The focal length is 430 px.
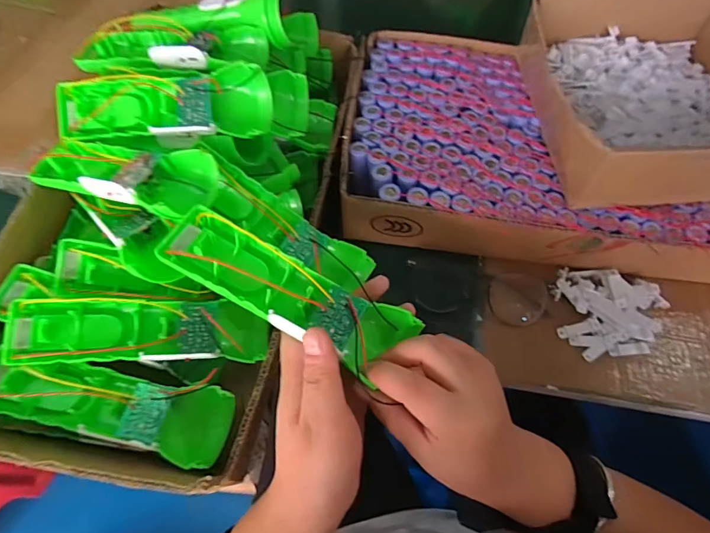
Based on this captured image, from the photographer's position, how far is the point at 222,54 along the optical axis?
0.380 meters

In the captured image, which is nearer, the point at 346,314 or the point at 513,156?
the point at 346,314

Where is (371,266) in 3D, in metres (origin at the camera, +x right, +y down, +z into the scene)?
(0.013, 0.000, 0.318)

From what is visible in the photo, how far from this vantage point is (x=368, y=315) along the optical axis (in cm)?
26.9

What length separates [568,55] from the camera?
0.408 metres

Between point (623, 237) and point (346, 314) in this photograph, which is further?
point (623, 237)

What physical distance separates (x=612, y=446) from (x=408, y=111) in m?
1.171

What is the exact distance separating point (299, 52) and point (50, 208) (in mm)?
251

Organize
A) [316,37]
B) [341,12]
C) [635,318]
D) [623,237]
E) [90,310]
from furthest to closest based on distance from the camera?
[341,12] > [316,37] > [635,318] > [623,237] > [90,310]

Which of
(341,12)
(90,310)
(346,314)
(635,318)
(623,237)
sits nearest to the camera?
(346,314)

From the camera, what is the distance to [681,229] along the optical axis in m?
0.350

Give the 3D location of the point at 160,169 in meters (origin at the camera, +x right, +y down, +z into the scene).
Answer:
(-0.132, -0.067, 0.304)

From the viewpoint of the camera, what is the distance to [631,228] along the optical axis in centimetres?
35.1

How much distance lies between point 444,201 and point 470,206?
0.023 metres

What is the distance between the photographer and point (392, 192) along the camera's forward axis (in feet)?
1.195

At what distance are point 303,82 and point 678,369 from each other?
40.7 centimetres

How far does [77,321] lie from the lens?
0.999 feet

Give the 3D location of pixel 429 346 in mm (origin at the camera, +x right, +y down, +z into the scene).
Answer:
(44, 46, 246)

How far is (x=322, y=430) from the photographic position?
0.747ft

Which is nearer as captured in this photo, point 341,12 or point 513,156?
point 513,156

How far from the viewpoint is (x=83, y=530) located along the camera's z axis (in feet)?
3.074

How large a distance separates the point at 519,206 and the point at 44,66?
549 millimetres

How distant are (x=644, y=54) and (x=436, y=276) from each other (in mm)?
312
